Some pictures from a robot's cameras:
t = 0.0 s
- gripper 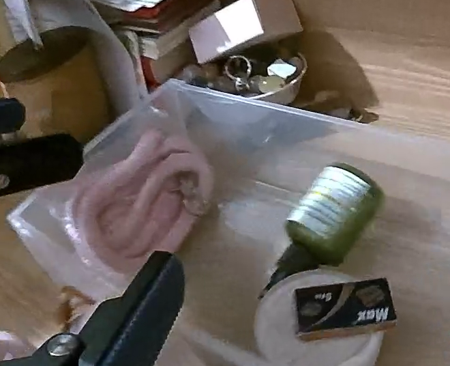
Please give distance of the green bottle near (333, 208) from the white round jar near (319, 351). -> A string stretched from the green bottle near (333, 208) to the white round jar near (319, 351) would measure 3.2 inches.
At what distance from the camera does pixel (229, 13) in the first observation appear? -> The estimated depth of pixel (229, 13) in the first observation from the camera is 12.5 inches.
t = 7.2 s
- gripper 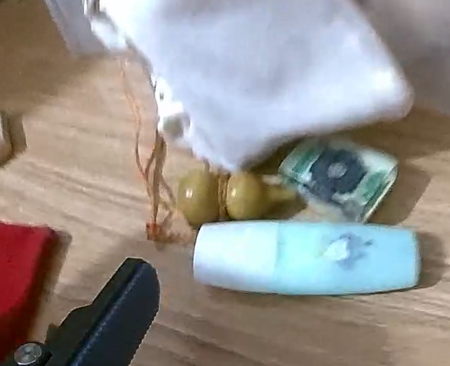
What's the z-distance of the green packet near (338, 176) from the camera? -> The green packet near (338, 176) is at a depth of 5.6 inches.
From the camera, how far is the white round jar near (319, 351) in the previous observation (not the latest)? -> From where the picture was taken, the white round jar near (319, 351) in the previous observation (not the latest) is about 7.4 inches away.
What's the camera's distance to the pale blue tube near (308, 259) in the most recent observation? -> The pale blue tube near (308, 259) in the most recent observation appears at a camera distance of 4.9 inches.
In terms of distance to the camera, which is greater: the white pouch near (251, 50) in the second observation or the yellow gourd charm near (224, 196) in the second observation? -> Comparing how far the white pouch near (251, 50) in the second observation and the yellow gourd charm near (224, 196) in the second observation are from the camera, the farther is the yellow gourd charm.
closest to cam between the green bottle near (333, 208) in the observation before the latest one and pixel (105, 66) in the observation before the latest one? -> Depth-wise, of the green bottle near (333, 208) in the observation before the latest one and pixel (105, 66) in the observation before the latest one, the nearer is the green bottle near (333, 208) in the observation before the latest one.
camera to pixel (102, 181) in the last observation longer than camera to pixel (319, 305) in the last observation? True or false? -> true
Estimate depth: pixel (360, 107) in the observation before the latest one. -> Pixel (360, 107) in the observation before the latest one is at a depth of 15.0 inches.
